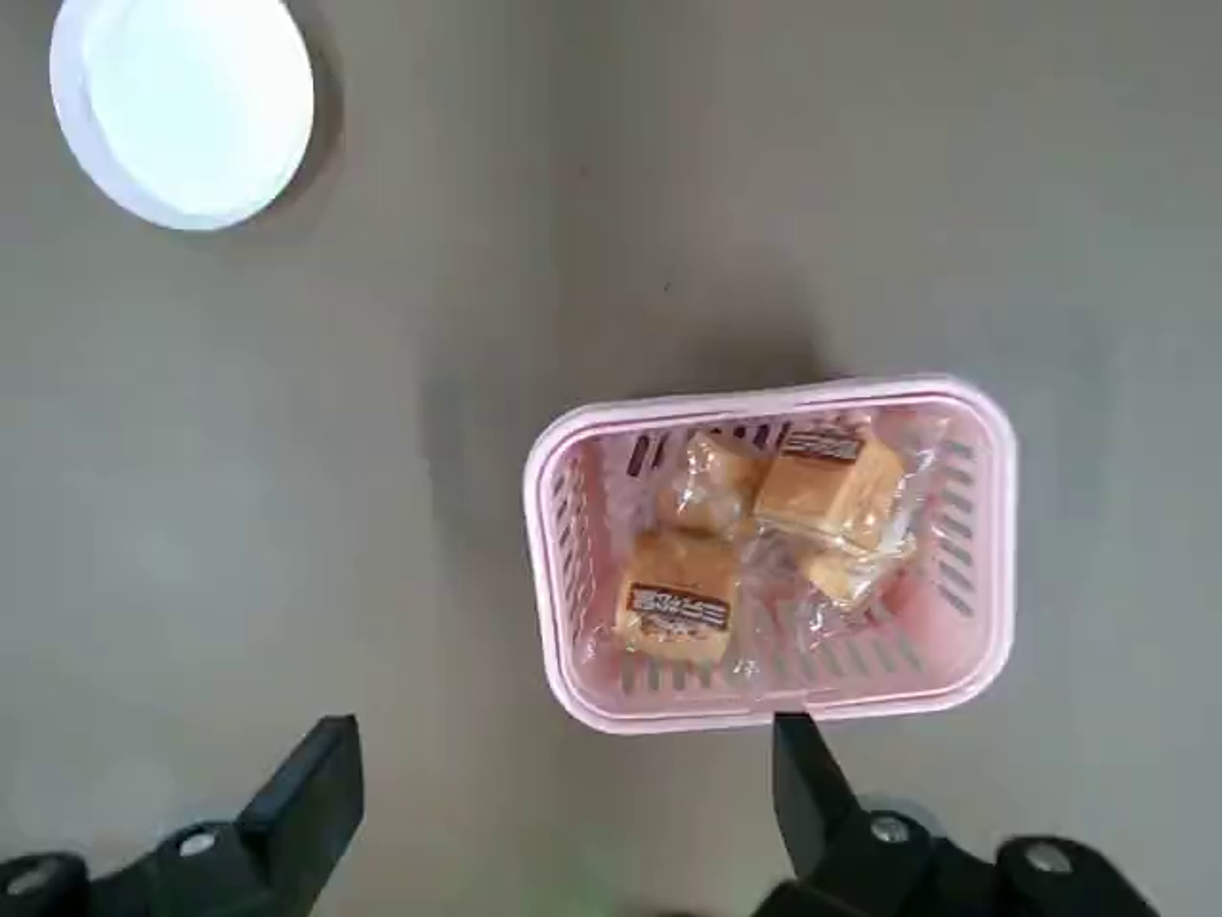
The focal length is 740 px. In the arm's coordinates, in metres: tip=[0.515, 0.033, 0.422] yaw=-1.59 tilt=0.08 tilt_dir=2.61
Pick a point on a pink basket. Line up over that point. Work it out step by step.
Pink basket: pixel (936, 648)
Where the gripper would land: (625, 433)
Offset right in the picture ≈ 0.202 m
Offset up in the picture ≈ -0.125 m
Picture right, in the arm's axes = (cos(yaw), sin(yaw)) = (cos(-1.59), sin(-1.59)) = (-0.019, -1.000)
Picture up, in the arm's axes = (-sin(yaw), cos(yaw)) = (1.000, -0.019)
Move = offset right × picture right + offset up × picture up = 0.202 × (-0.019, -1.000) + (-0.125) × (1.000, -0.019) = (-0.129, -0.200) m
New position = tip + move = (0.515, 0.033) + (-0.129, -0.200) = (0.386, -0.167) m
Distance to move = √((-0.129)² + (-0.200)²) = 0.238 m
Lined up already (within 0.02 m)? 0.238 ≥ 0.02, so no
